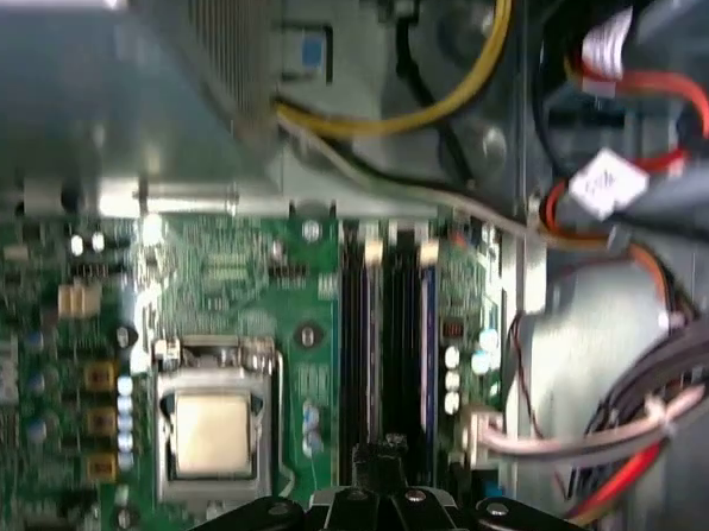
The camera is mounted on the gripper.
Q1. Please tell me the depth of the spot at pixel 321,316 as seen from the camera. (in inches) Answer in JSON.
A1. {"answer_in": 7.6}

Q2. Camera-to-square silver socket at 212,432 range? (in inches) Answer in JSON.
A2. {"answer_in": 7.3}

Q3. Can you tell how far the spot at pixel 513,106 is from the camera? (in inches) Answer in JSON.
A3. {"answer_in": 8.2}

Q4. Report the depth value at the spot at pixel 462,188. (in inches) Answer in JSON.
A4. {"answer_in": 7.7}

